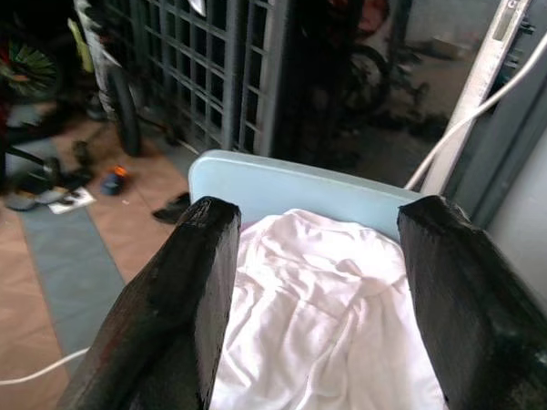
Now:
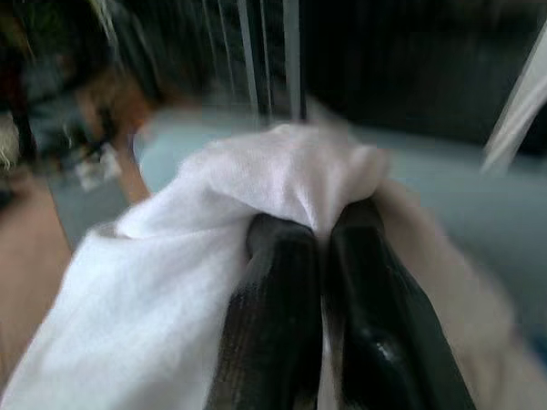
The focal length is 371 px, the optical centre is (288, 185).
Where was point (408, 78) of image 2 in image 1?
[355, 151]
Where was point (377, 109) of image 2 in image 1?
hidden
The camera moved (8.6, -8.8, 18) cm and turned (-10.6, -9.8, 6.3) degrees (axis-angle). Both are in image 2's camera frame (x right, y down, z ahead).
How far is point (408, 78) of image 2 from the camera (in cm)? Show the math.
Same point in image 1: (355, 151)
Lens distortion: small
With the camera's turn undone = (355, 151) rotated by (10.6, 9.8, -6.3) degrees = (419, 65)
Parallax in y = 65 − 78 = -13 px
Pixels from centre = 65 − 185 = -120 px
Depth = (focal length × move down − pixels from centre × move ahead) / parallax = (371 × (-8.8) − (-120) × 18) / (-13) = (-3264.8 − (-2160)) / (-13) = -1104.8 / (-13) = 85.0 cm
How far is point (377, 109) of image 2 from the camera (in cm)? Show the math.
Same point in image 1: hidden, so can't triangulate
Depth ≈ 94.6 cm
